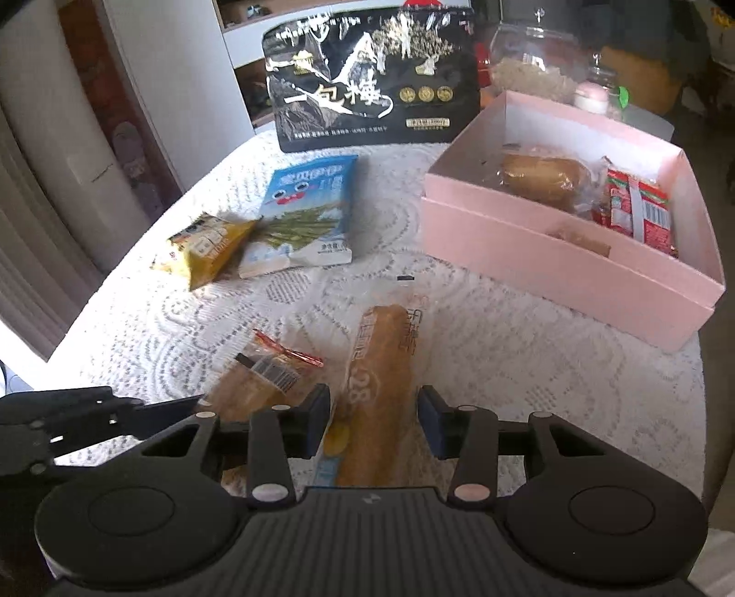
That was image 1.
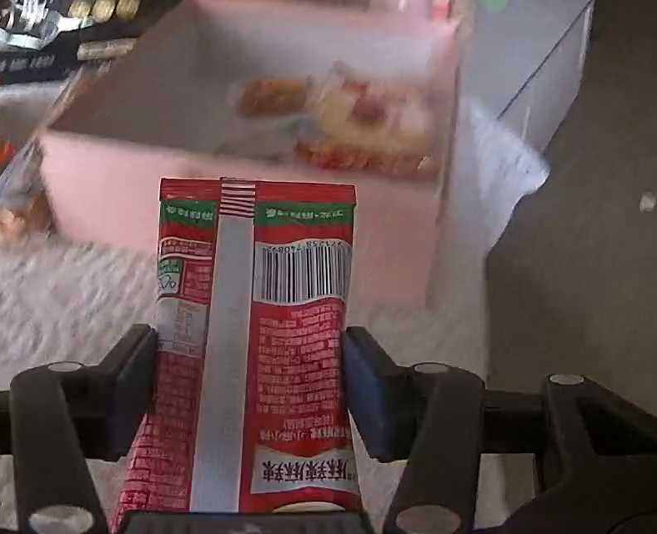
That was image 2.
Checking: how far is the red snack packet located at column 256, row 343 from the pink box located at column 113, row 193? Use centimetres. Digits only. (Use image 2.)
19.4
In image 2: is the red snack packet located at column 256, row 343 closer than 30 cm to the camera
yes
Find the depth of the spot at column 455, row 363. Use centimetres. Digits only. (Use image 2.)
27.4
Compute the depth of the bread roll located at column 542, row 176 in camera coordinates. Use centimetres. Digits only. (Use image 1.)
22.7
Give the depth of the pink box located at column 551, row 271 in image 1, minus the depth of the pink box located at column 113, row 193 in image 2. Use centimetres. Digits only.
-11.6
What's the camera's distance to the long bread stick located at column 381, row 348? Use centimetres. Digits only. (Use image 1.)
15.8
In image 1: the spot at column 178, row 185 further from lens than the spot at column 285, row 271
yes
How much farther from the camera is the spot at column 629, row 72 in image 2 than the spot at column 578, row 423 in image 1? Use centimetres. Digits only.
161.0
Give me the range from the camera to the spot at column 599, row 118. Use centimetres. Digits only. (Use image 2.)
153.6
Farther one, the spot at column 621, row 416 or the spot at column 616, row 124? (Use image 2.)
spot at column 616, row 124
